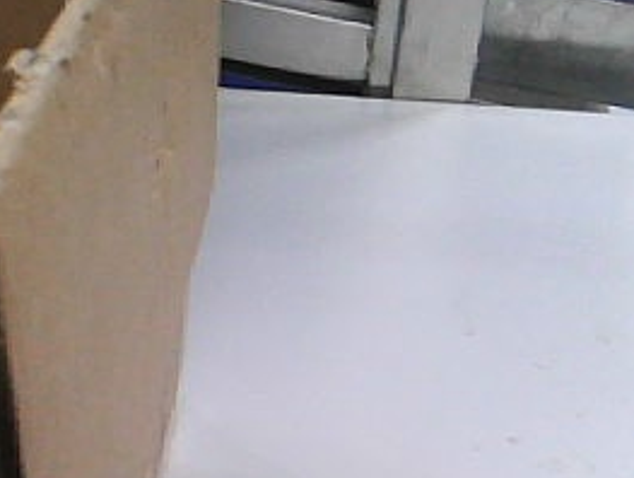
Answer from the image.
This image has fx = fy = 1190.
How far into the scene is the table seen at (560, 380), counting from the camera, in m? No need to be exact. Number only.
0.51
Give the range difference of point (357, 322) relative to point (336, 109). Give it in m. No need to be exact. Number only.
-0.17
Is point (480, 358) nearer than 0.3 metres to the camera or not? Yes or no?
no
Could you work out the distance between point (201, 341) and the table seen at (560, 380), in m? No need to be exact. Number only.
0.15
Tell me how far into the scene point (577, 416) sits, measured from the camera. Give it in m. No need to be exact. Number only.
0.50
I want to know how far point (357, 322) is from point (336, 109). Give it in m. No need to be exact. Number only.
0.20
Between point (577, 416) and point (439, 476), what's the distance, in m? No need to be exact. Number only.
0.07
